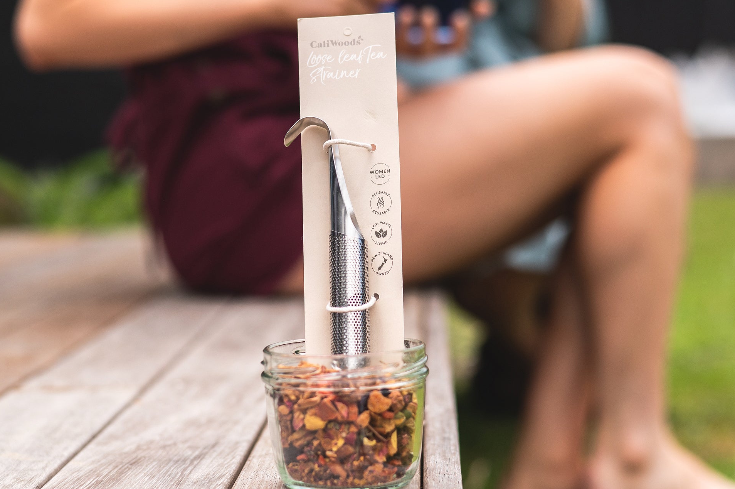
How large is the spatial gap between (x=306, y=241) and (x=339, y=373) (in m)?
0.10

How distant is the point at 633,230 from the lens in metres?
1.32

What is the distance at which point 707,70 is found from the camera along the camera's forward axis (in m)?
9.50

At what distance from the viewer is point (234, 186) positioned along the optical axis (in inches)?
57.9

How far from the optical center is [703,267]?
165 inches

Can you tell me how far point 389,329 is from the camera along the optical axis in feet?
2.39

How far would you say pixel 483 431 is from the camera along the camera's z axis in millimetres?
2131

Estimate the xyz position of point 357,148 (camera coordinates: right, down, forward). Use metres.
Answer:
(-0.01, -0.07, 0.71)

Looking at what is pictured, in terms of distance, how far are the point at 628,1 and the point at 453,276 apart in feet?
30.4

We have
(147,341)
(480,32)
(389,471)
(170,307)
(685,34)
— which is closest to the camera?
(389,471)

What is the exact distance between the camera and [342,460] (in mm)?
698

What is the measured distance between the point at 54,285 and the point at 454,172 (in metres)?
0.92

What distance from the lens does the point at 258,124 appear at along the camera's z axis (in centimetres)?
143

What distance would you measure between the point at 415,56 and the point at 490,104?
125 mm

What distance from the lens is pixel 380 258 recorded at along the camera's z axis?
28.3 inches

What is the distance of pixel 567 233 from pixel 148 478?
0.85 metres

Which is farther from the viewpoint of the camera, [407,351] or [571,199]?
[571,199]

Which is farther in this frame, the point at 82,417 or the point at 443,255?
the point at 443,255

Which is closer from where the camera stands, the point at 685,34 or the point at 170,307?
the point at 170,307

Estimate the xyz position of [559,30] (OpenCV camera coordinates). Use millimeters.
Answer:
(382, -427, 2017)

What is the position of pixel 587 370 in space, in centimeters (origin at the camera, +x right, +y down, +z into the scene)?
(32, 18, 149)

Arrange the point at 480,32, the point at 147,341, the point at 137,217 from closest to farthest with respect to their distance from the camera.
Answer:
the point at 147,341 → the point at 480,32 → the point at 137,217

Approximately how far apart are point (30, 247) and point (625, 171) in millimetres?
1818
